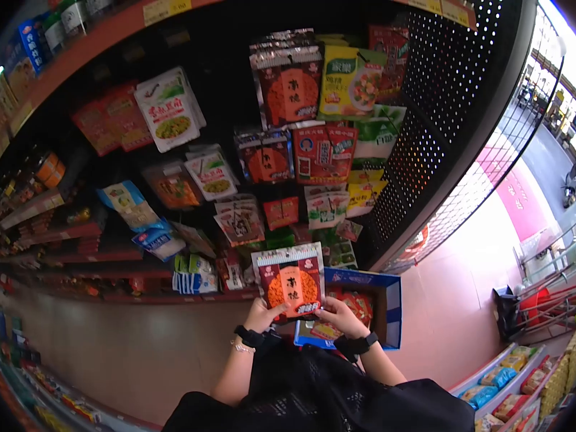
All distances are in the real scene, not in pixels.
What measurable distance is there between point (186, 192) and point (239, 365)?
47.1cm

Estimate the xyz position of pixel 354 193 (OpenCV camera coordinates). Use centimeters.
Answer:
(23.0, -8.0, 74.7)

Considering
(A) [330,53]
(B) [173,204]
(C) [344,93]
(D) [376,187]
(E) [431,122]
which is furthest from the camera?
(D) [376,187]

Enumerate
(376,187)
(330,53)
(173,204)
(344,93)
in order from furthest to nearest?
1. (376,187)
2. (173,204)
3. (344,93)
4. (330,53)

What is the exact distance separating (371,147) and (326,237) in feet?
2.151

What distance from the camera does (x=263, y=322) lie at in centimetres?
40.6

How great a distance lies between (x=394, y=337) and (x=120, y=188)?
901 mm

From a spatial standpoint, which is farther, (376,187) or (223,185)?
(376,187)

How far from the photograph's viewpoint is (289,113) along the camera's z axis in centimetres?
40.5

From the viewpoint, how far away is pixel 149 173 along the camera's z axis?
52.2cm

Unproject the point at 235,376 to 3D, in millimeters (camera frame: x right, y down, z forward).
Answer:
(-103, 316, 345)

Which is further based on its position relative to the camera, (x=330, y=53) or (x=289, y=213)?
(x=289, y=213)

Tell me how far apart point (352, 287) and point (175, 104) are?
839 mm

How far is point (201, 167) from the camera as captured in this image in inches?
19.53

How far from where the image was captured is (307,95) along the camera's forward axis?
0.387 metres

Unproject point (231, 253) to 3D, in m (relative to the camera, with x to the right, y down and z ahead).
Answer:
(-0.318, 0.212, 1.203)

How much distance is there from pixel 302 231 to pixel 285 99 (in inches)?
36.95

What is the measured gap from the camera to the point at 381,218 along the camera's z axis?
3.137 feet

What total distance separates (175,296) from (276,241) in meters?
0.774

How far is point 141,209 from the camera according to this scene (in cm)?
55.9

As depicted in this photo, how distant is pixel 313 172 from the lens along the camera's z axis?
614 millimetres

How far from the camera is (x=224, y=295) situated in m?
1.154

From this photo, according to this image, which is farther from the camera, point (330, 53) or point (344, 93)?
point (344, 93)
